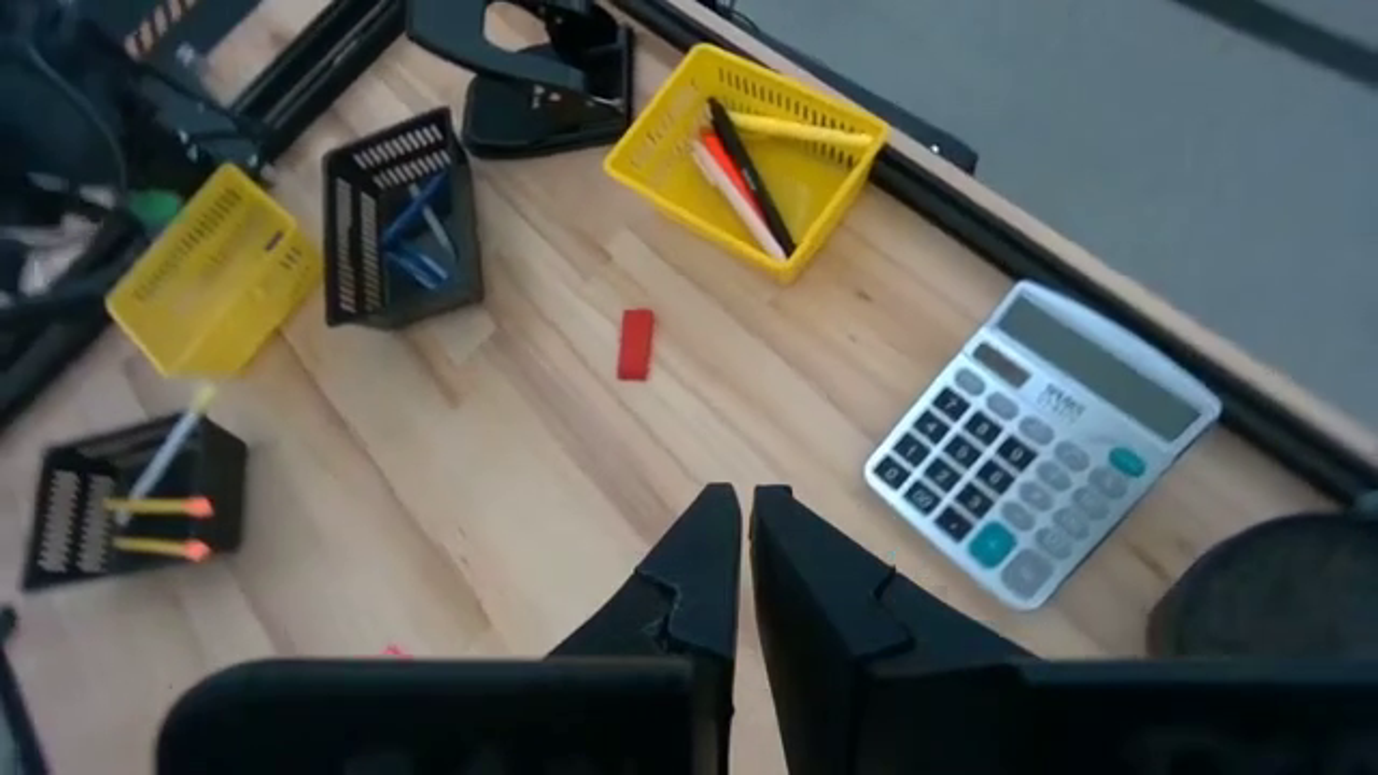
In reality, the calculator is 5.9 inches wide.
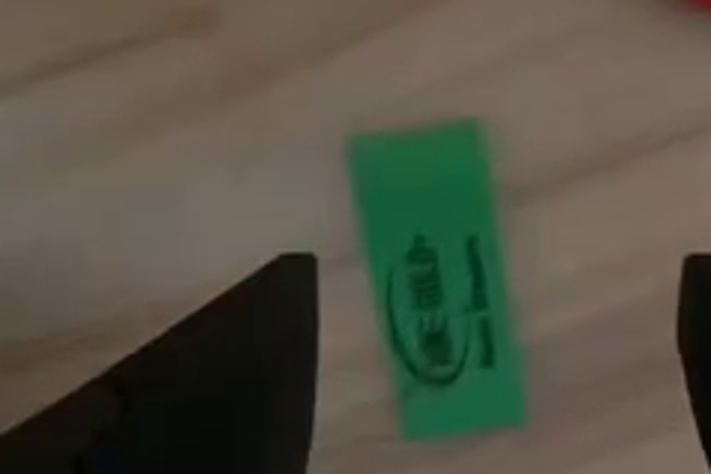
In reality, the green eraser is 0.8 inches wide.
